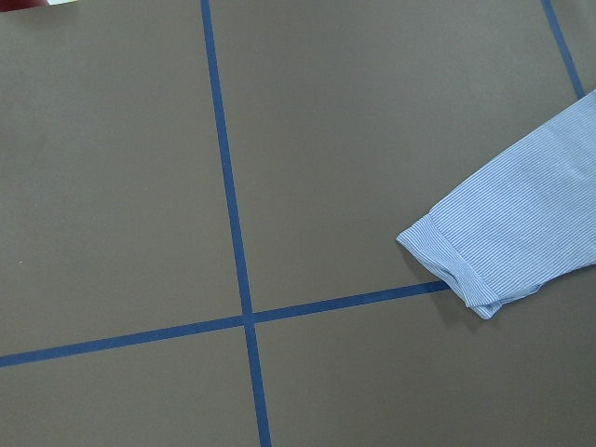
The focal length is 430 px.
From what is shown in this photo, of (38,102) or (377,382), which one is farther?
(38,102)

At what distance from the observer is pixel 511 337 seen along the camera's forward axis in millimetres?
418

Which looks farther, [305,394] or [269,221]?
[269,221]

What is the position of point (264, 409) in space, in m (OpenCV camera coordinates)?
(-0.031, 0.170, 0.402)

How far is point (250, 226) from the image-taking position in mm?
442

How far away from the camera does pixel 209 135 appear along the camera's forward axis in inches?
18.32

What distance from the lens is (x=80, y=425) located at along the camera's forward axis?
1.307 ft

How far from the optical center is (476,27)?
0.498m

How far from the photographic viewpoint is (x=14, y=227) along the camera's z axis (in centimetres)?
44.1

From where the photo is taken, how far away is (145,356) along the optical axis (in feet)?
1.354

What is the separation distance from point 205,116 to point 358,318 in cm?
26.7

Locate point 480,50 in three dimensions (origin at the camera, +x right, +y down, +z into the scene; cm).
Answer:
(20.6, -19.9, 49.1)

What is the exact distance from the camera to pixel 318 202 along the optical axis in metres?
0.449

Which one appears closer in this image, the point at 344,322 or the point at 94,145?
the point at 344,322

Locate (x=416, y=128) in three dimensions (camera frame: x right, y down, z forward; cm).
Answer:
(12.8, -10.5, 46.8)

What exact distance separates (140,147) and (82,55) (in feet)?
0.443

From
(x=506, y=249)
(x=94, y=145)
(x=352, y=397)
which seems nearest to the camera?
(x=352, y=397)

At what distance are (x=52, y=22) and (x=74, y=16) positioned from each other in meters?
0.026

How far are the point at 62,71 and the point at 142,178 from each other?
0.531 feet

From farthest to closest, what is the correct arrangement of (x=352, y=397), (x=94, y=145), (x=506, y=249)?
(x=94, y=145) > (x=506, y=249) > (x=352, y=397)

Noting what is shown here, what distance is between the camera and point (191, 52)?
0.489 meters

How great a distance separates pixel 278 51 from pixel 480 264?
0.316 meters

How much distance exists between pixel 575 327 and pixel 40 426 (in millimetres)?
516
